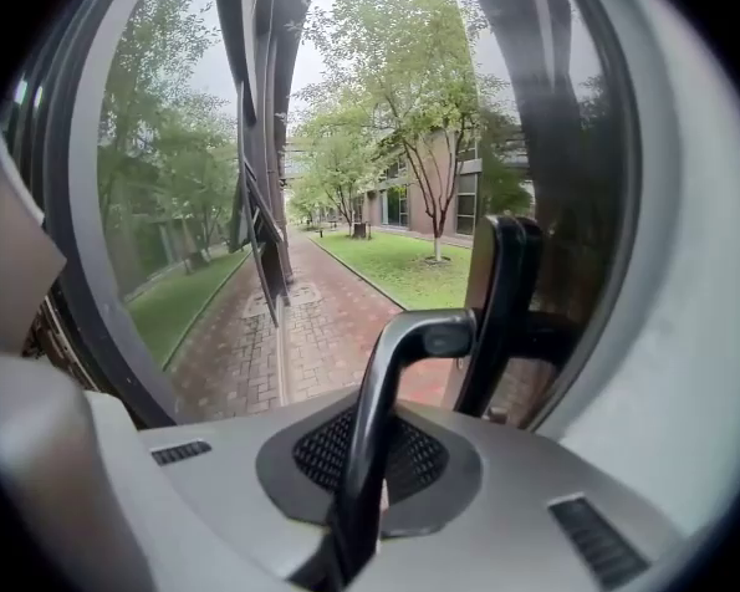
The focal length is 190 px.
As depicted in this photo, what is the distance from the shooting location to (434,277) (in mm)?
3115

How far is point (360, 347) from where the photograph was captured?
174.6 centimetres

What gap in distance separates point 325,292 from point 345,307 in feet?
2.206

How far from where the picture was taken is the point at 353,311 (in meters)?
2.378

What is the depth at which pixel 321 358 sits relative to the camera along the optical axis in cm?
164.2

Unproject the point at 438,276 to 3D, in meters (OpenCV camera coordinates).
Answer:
(1.207, -0.340, 3.164)

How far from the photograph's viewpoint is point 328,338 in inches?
74.83

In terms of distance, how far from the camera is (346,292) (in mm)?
2924

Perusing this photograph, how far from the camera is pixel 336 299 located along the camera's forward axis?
274.8 centimetres

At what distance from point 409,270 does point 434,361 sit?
2.334 metres

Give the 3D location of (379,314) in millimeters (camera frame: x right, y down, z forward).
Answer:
(122, 223, 2280)

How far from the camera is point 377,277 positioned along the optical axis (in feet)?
10.981
